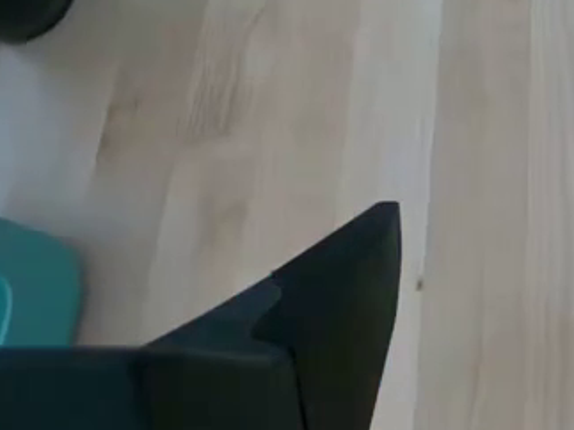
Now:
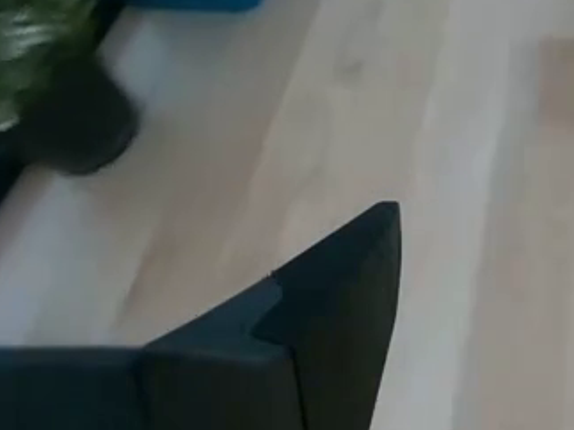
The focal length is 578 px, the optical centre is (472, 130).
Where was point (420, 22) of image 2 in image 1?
out of view
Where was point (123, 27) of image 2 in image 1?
out of view
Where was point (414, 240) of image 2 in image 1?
[375, 62]
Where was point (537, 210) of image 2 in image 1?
[493, 18]
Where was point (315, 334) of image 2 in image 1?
on the gripper
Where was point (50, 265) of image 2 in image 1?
[14, 133]
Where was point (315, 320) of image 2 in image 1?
on the gripper
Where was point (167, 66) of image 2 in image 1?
out of view
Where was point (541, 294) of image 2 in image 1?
[503, 95]
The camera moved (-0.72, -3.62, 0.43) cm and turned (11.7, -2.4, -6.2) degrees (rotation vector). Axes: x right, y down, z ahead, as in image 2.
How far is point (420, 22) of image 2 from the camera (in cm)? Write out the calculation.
Match in image 1: out of view, so can't triangulate
Depth by eye ≈ 38.2 cm
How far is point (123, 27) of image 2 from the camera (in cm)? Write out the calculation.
Match in image 1: out of view, so can't triangulate
Depth by eye ≈ 42.0 cm
